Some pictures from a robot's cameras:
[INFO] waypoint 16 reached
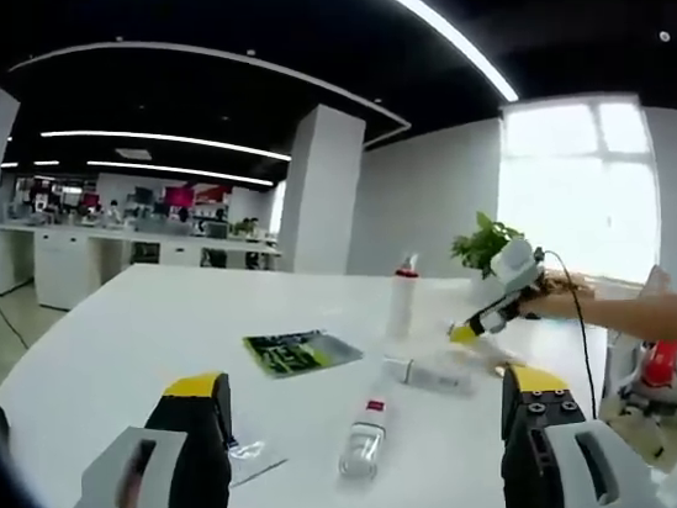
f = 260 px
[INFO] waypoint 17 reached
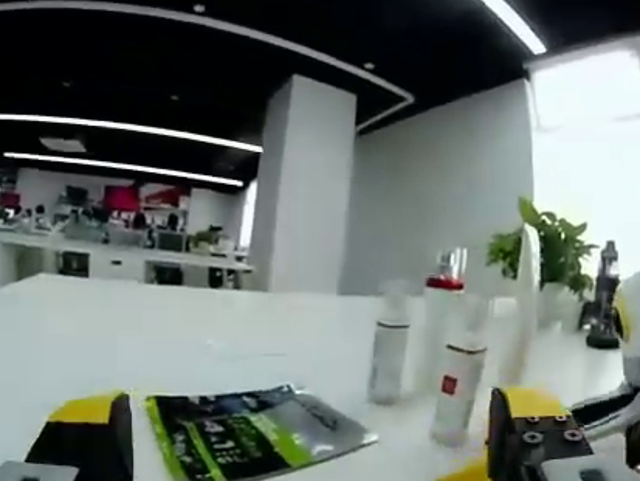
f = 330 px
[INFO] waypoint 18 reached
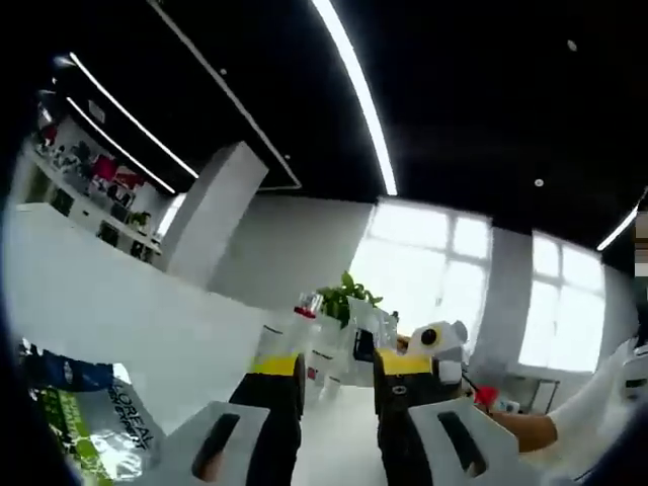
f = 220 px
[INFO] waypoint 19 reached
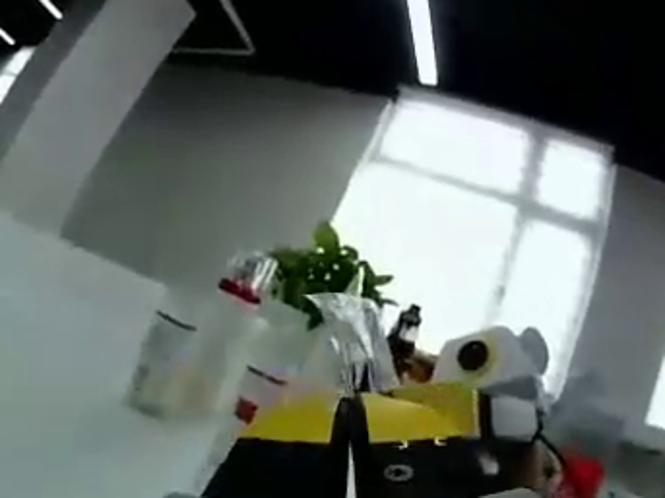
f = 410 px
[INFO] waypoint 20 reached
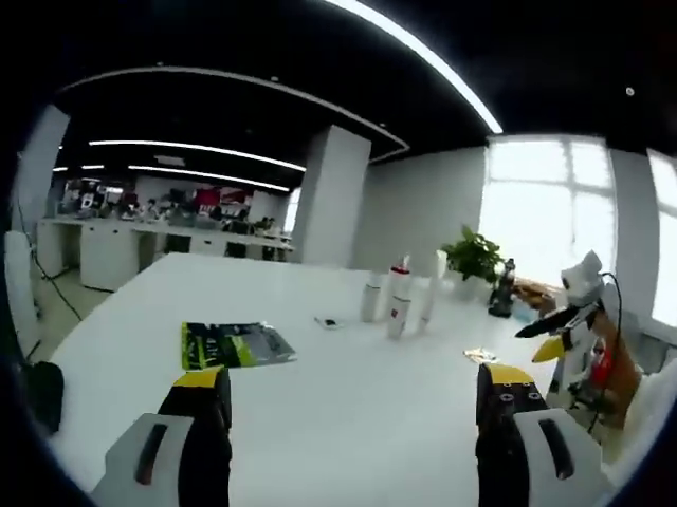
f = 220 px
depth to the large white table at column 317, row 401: 0.21m
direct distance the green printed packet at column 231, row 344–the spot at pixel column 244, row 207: 4.99m
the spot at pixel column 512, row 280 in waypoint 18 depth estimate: 1.94m
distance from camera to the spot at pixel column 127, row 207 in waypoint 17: 4.12m
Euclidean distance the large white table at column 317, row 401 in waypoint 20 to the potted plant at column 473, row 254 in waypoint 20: 1.02m
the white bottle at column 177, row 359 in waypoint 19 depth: 0.31m
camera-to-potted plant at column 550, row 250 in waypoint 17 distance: 0.76m
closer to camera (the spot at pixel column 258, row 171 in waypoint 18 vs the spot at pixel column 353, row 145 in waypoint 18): the spot at pixel column 353, row 145 in waypoint 18
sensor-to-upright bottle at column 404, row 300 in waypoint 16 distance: 0.49m
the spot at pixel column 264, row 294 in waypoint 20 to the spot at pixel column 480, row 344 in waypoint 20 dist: 0.56m
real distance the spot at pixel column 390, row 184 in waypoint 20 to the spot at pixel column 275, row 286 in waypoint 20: 3.35m
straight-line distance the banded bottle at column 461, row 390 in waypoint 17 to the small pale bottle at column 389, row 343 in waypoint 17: 0.10m
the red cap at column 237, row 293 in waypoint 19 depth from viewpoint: 0.38m
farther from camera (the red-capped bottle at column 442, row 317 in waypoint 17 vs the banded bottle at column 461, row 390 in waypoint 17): the red-capped bottle
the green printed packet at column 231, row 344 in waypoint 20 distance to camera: 0.28m
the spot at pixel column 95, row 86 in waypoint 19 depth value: 2.25m
